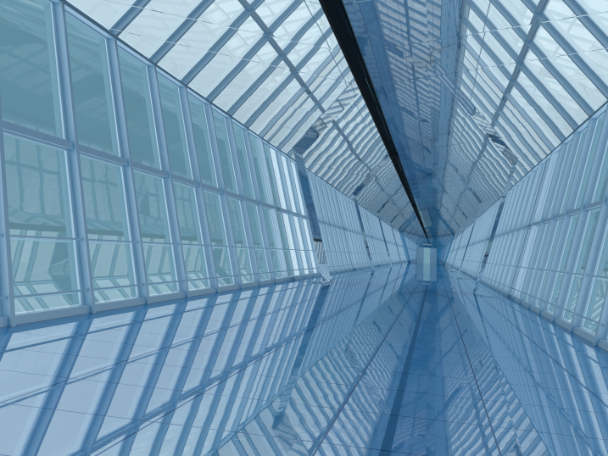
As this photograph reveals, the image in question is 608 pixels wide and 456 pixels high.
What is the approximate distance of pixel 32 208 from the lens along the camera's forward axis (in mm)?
36163

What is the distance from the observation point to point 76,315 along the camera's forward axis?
32.9 feet

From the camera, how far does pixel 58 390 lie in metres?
5.46

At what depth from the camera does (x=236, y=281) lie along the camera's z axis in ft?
60.3

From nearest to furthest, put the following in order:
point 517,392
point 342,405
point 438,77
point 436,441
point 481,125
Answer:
point 436,441, point 342,405, point 517,392, point 438,77, point 481,125

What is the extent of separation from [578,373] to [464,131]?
9.42m

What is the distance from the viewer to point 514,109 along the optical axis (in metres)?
14.9

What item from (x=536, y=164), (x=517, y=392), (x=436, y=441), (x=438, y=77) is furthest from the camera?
(x=536, y=164)

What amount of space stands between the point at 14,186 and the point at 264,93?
26.4 meters

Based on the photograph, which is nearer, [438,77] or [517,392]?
[517,392]

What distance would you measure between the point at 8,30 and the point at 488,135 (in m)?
33.0

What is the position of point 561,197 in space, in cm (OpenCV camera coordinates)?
(665, -80, 1906)

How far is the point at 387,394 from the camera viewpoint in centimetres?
625

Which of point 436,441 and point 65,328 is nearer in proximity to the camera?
point 436,441

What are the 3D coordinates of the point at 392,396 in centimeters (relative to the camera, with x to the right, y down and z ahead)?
(69, 124, 619)

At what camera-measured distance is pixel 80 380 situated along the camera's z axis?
5842mm

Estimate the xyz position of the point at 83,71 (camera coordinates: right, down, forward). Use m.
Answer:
(-11.74, -8.07, 37.54)

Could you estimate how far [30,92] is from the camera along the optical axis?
3855 cm

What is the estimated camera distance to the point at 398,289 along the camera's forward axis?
23972 mm

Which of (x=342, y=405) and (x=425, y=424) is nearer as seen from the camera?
(x=425, y=424)

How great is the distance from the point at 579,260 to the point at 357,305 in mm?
11977

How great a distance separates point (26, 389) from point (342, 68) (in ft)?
21.1

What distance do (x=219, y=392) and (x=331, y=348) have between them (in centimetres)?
303
